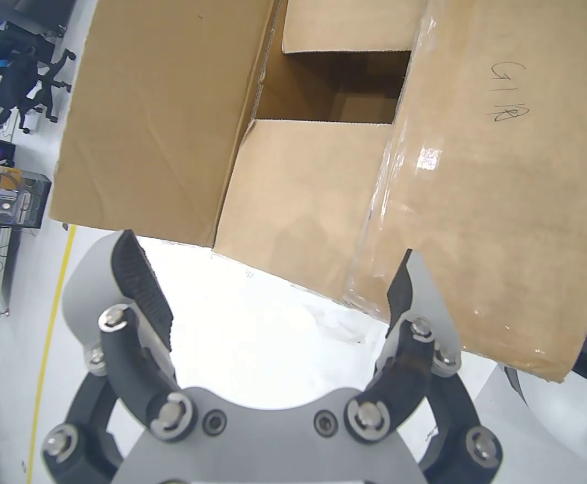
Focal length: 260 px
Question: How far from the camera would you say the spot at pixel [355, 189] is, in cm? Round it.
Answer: 17cm

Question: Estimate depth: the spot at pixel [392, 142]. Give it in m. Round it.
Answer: 0.16m

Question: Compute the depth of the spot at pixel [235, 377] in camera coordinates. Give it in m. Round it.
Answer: 0.41m

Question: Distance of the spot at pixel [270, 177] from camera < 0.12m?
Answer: nope

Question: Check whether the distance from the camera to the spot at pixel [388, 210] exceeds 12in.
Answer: nope

